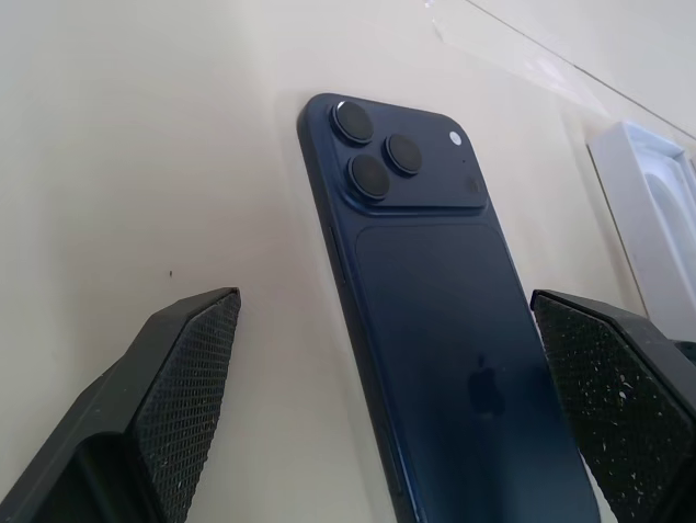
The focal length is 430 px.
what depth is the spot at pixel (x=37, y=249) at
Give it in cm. 8.7 cm.
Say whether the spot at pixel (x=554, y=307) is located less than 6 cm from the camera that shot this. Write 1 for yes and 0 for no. 0
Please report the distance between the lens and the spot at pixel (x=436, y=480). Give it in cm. It's about 10.2 cm away.
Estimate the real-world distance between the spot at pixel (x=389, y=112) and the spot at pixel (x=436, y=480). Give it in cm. Around 11.2 cm, point to point.
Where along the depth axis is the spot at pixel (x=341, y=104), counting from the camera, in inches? That's 5.2 in.
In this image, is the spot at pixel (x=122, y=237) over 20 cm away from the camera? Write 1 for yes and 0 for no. 0
